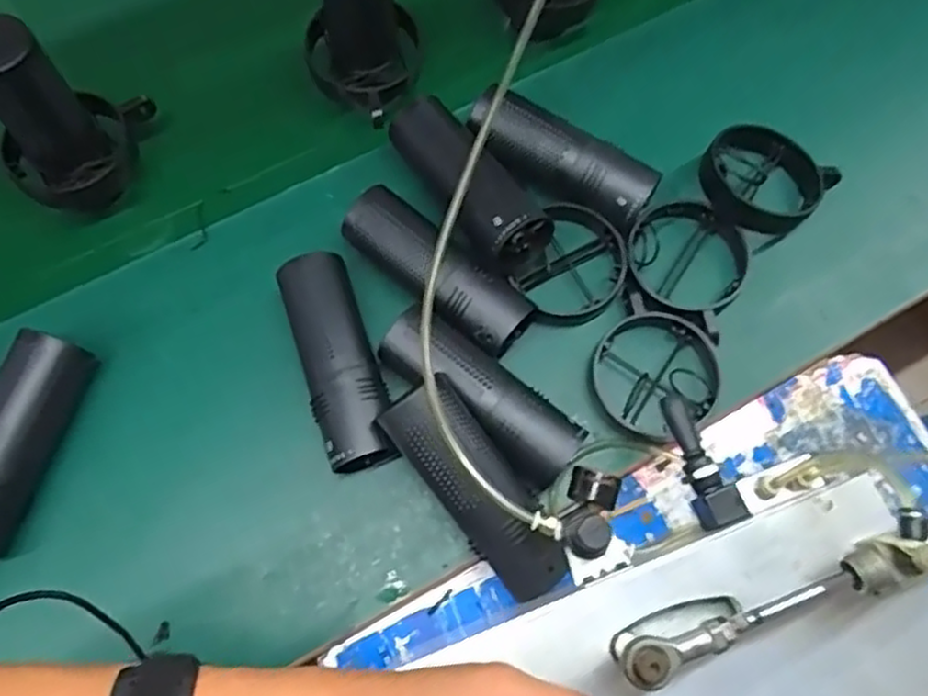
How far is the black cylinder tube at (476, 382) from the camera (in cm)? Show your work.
Edges: (392, 324), (567, 464)
Actual size ≈ 16.7 cm
Size in the image = √((567 - 392)² + (464 - 324)²) = 224 px
Focal length ≈ 710 px
Distance from the camera = focal length × actual size / size in the image = 710 × 16.7 / 224 = 52.9 cm
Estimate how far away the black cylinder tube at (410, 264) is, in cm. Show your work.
Edges: (354, 201), (520, 332)
Actual size ≈ 16.8 cm
Size in the image = √((520 - 354)² + (332 - 201)²) = 211 px
Distance from the camera = focal length × actual size / size in the image = 710 × 16.8 / 211 = 56.5 cm
